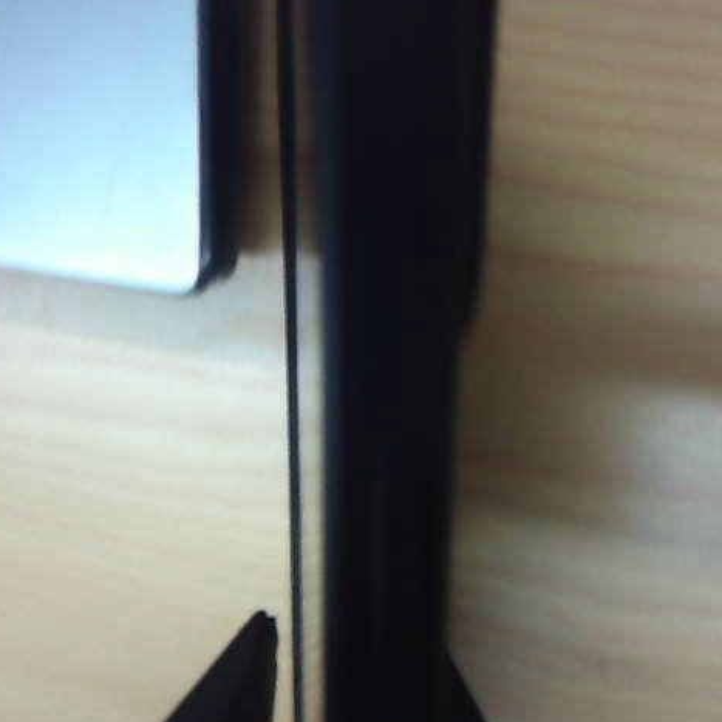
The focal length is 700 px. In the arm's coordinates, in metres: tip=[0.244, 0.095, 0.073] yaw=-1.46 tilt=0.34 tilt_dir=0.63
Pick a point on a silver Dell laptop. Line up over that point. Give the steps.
Silver Dell laptop: pixel (78, 129)
Spot straight below the gripper: (406, 505)
Offset right in the picture ≈ -0.045 m
Offset up in the picture ≈ 0.067 m
Picture right, in the arm's axes = (cos(yaw), sin(yaw)) = (cos(-1.46), sin(-1.46)) = (0.111, -0.994)
Picture up, in the arm's axes = (-sin(yaw), cos(yaw)) = (0.994, 0.111)
Move = offset right · picture right + offset up · picture up = -0.045 · (0.111, -0.994) + 0.067 · (0.994, 0.111) = (0.062, 0.052) m
Target = tip + move = (0.244, 0.095) + (0.062, 0.052) = (0.306, 0.147) m
Distance to move = √(0.062² + 0.052²) = 0.081 m
Lined up before the move (within 0.02 m)? 0.081 ≥ 0.02, so no
